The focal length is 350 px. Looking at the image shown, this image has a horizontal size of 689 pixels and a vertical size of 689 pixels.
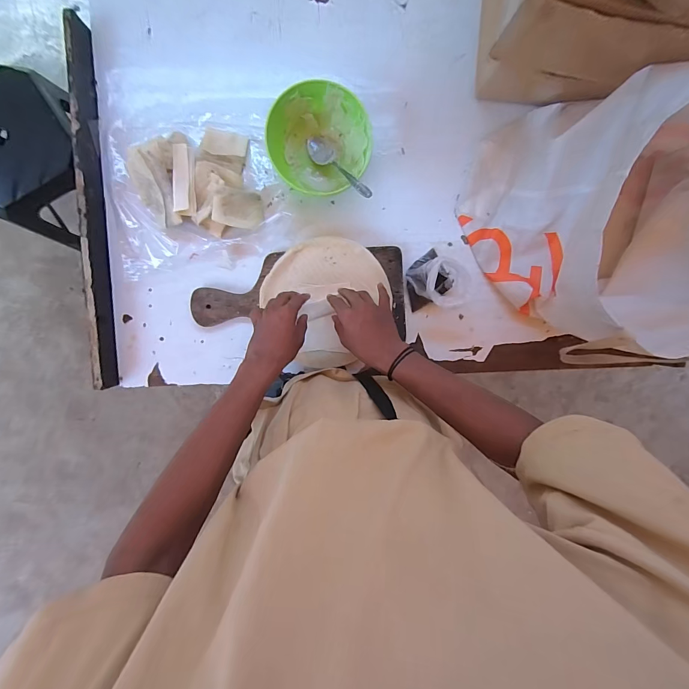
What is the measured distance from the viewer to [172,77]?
53.4 centimetres

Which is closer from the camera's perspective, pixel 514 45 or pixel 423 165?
pixel 514 45

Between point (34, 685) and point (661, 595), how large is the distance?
37.5cm

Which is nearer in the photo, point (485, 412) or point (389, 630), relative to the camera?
point (389, 630)

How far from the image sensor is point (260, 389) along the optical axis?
17.32 inches

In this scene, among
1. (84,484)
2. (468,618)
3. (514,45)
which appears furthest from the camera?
(84,484)

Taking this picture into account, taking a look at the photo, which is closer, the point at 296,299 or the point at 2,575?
the point at 296,299

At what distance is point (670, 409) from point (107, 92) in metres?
2.000

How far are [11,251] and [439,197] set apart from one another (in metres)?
1.460

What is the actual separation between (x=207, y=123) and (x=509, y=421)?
23.48 inches

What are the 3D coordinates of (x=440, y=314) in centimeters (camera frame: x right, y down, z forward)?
(16.7, -5.2, 60.4)

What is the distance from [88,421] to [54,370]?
9.27 inches

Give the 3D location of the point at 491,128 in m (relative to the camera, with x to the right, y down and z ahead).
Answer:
(0.241, -0.352, 0.569)

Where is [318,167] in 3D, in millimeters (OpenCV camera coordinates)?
(-41, -285, 562)

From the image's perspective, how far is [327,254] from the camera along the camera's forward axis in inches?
22.29

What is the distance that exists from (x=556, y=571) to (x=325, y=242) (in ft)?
1.609

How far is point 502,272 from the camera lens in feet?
1.931

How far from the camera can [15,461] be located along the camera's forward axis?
4.320 feet

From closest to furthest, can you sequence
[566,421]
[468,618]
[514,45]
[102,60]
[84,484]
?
[468,618] → [566,421] → [514,45] → [102,60] → [84,484]

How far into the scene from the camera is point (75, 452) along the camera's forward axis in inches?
50.87

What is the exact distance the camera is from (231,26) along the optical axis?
0.533 metres

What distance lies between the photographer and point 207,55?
0.535 m

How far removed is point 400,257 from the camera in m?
0.580
